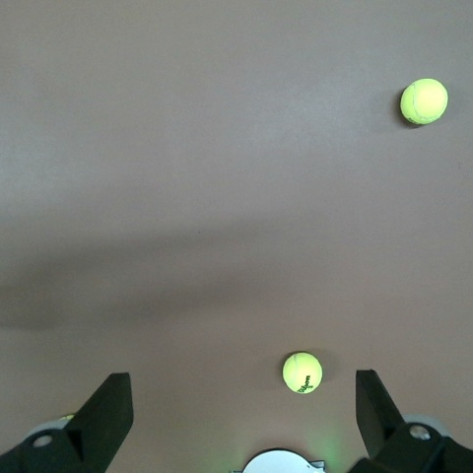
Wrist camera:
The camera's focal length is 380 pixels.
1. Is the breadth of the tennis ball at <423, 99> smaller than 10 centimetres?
yes
